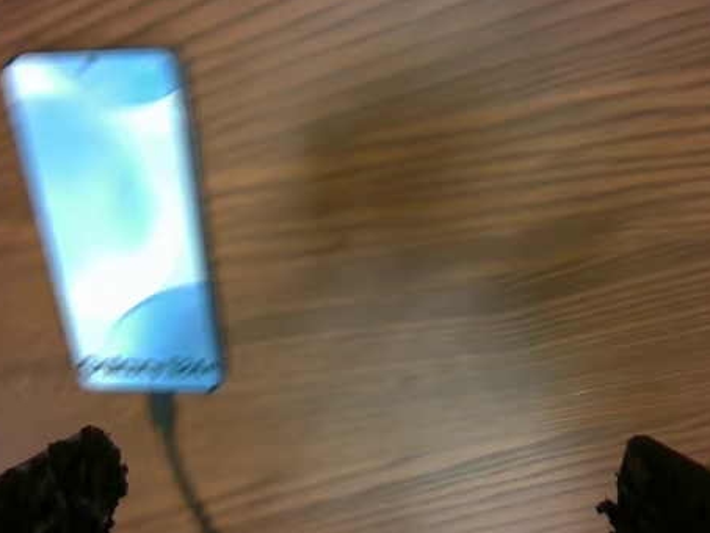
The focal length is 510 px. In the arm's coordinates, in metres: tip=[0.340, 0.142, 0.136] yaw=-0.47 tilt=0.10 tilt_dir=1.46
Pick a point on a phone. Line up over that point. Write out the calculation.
Phone: at (94, 101)
Going straight down, the gripper lands at: (388, 247)
Gap right in the image ≈ -0.122 m
Gap up in the image ≈ 0.063 m
Image right, in the arm's axes = (cos(yaw), sin(yaw)) = (cos(-0.47), sin(-0.47)) = (0.892, -0.453)
Image up, in the arm's axes = (-sin(yaw), cos(yaw)) = (0.453, 0.892)
Move = gap right × image right + gap up × image up = -0.122 × (0.892, -0.453) + 0.063 × (0.453, 0.892) = (-0.080, 0.111) m
Goal = tip + move = (0.340, 0.142) + (-0.080, 0.111) = (0.260, 0.253) m
Length of the move = √((-0.080)² + 0.111²) = 0.137 m
Lined up to begin with (within 0.02 m)? 0.137 ≥ 0.02, so no
